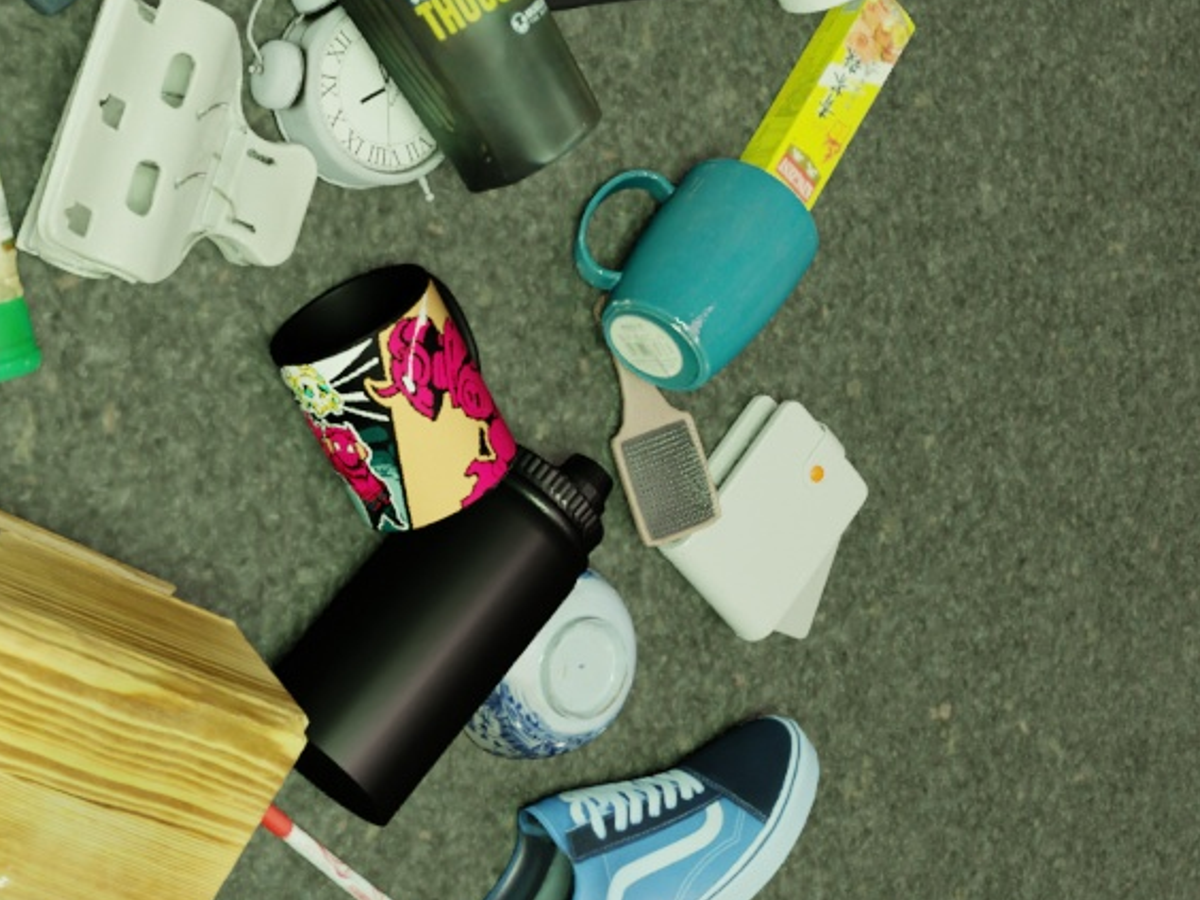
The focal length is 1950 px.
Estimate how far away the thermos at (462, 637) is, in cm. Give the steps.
Edges: (580, 454), (315, 786)
Physical span across the line of sight ≈ 20.4 cm
Span in pixels = √((580 - 315)² + (786 - 454)²) = 425 px
Depth = focal length · physical span / span in pixels = 1950 · 20.4 / 425 = 93.6 cm
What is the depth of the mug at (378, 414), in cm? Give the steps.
Edges: (335, 285), (461, 511)
Physical span across the line of sight ≈ 12.3 cm
Span in pixels = √((461 - 335)² + (511 - 285)²) = 259 px
Depth = focal length · physical span / span in pixels = 1950 · 12.3 / 259 = 92.6 cm
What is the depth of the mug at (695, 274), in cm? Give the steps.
Edges: (572, 252), (816, 252)
Physical span across the line of sight ≈ 12.6 cm
Span in pixels = 816 - 572 = 244 px
Depth = focal length · physical span / span in pixels = 1950 · 12.6 / 244 = 100.7 cm
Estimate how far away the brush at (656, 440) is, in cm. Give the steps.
Edges: (617, 356), (671, 544)
Physical span across the line of sight ≈ 10.3 cm
Span in pixels = √((671 - 617)² + (544 - 356)²) = 196 px
Depth = focal length · physical span / span in pixels = 1950 · 10.3 / 196 = 102.5 cm
